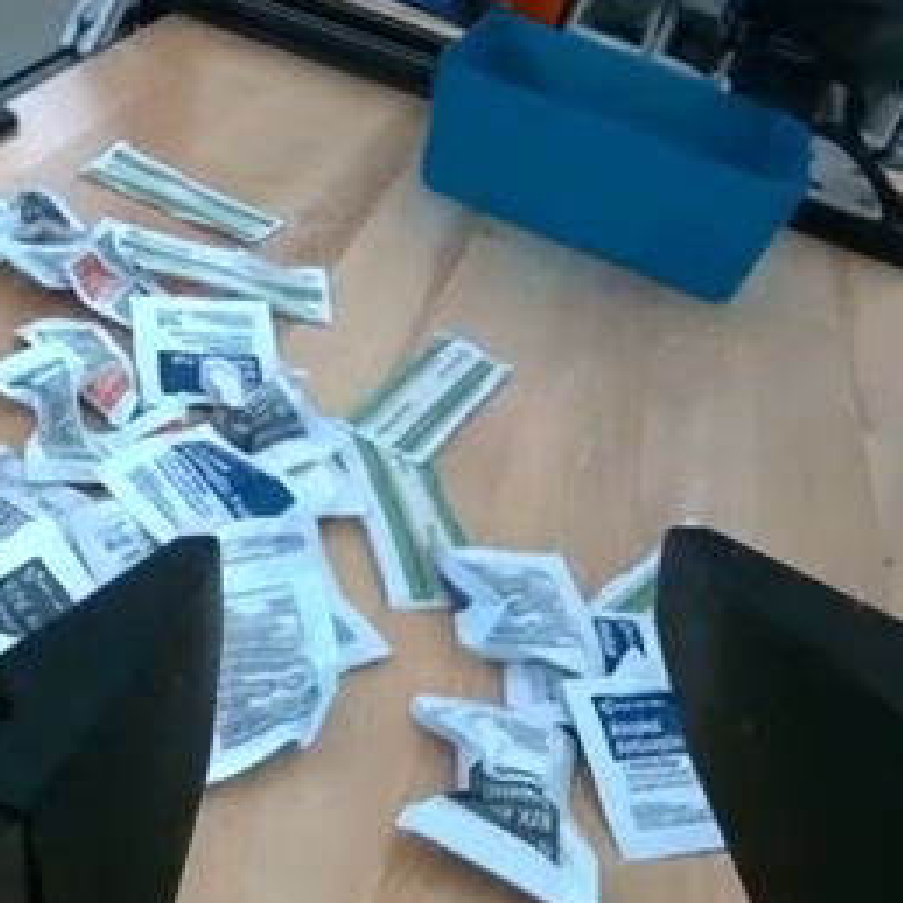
Prompt: Do you think the packet @ <505, 824> or the blue bin @ <596, 148> is closer to the camera?
Response: The packet.

Prompt: Teleop here, how wide is the blue bin @ <596, 148> so I can set the jaws?
Response: 0.175 m.

Prompt: So how far is the packet @ <505, 824> from the blue bin @ <596, 148>?
Response: 0.351 m.

